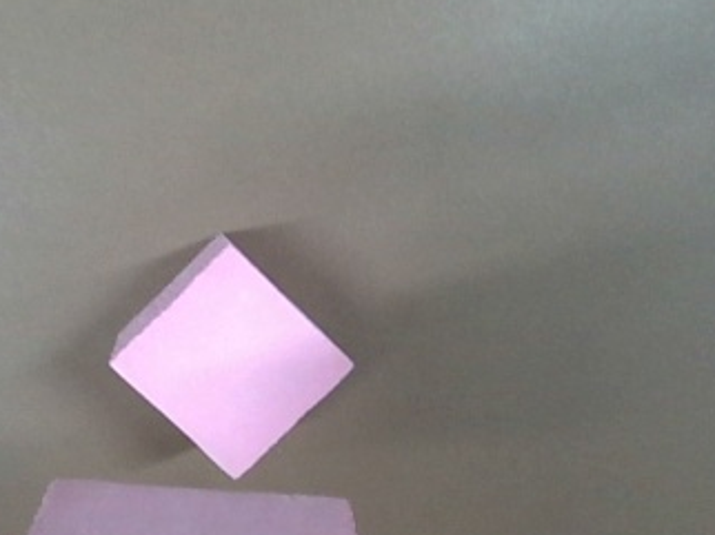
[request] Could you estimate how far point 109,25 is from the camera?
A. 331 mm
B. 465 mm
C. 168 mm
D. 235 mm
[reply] A. 331 mm
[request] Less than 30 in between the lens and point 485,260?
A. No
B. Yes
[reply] B. Yes
